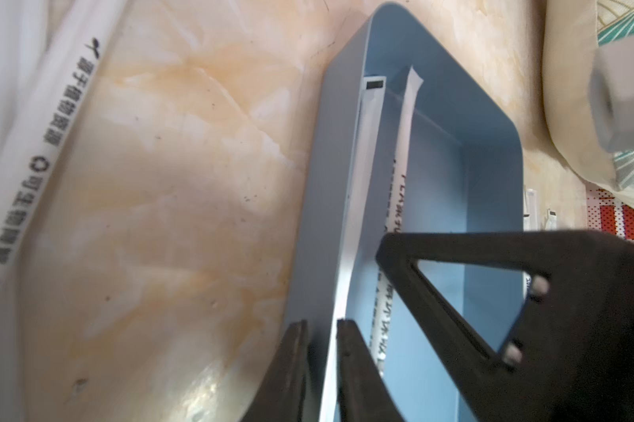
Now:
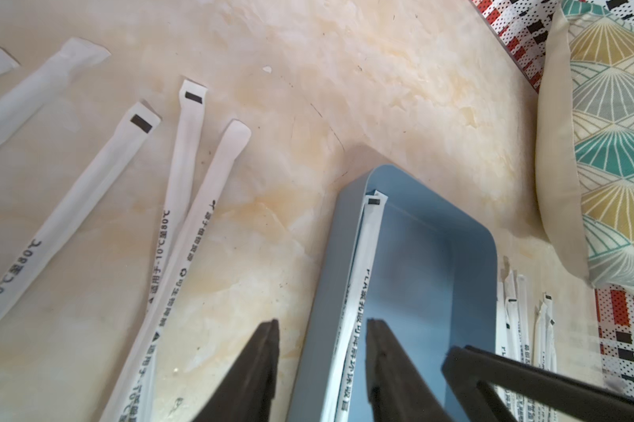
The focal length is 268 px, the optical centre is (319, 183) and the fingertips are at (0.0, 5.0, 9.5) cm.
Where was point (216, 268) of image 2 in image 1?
[126, 169]
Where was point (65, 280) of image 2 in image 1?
out of view
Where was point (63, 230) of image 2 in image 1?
out of view
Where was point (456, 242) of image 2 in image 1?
[471, 152]
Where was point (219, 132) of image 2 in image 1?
out of view
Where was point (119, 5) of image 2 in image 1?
out of view
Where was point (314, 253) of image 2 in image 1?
[294, 154]
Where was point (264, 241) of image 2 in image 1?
[211, 130]
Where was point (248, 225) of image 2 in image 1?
[179, 102]
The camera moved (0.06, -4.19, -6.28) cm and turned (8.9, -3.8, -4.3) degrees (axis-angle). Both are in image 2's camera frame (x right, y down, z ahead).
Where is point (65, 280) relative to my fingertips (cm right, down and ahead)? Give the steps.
Match in image 1: out of view, so can't triangulate
Depth by eye ≈ 12.1 cm
Right of the camera ≈ -11.6 cm
Down from the camera ≈ 4.1 cm
Offset = (right, down, depth) − fingertips = (-11.6, 4.1, 12.1) − (0.0, 5.0, 9.5) = (-11.6, -0.9, 2.6) cm
Is that point where the fingertips would close? no
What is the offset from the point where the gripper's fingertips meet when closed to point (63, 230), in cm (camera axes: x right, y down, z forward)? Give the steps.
Match in image 1: out of view, so can't triangulate
Depth by eye ≈ 12.3 cm
Right of the camera ≈ -11.8 cm
Down from the camera ≈ 2.0 cm
Offset = (right, down, depth) − fingertips = (-11.8, 2.0, 12.3) − (0.0, 5.0, 9.5) = (-11.8, -3.0, 2.8) cm
Is that point where the fingertips would close? no
